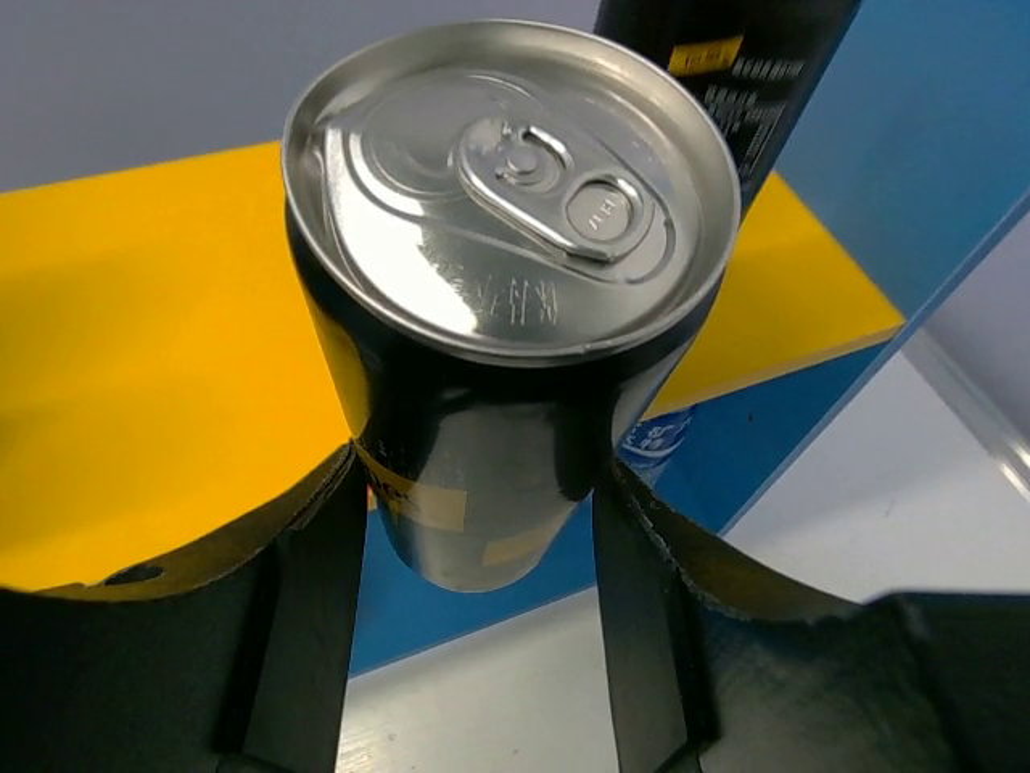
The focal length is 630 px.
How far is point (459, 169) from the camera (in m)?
0.08
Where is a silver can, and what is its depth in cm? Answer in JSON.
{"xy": [512, 197], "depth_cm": 7.5}
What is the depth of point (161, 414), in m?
0.23
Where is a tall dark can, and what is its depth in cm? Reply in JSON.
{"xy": [752, 57], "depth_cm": 13.1}
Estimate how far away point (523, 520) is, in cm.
11.9
